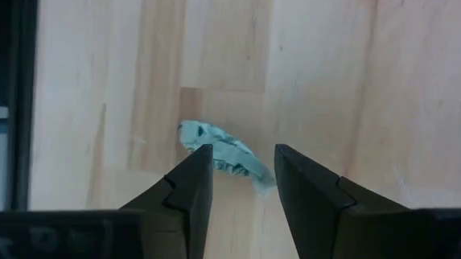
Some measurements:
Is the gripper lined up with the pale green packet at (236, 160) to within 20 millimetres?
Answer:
Yes.
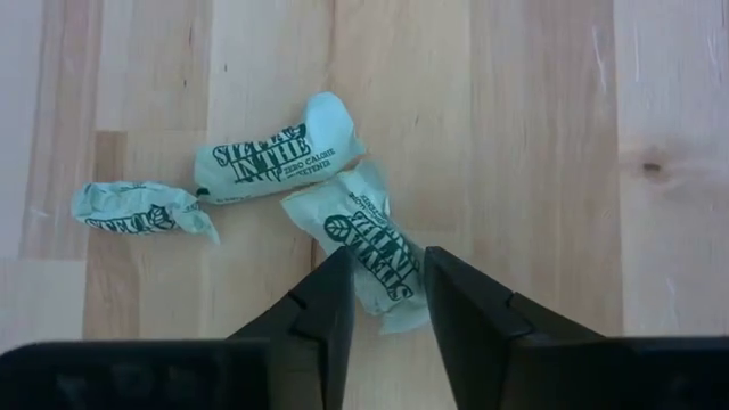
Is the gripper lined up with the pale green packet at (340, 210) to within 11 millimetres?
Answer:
No.
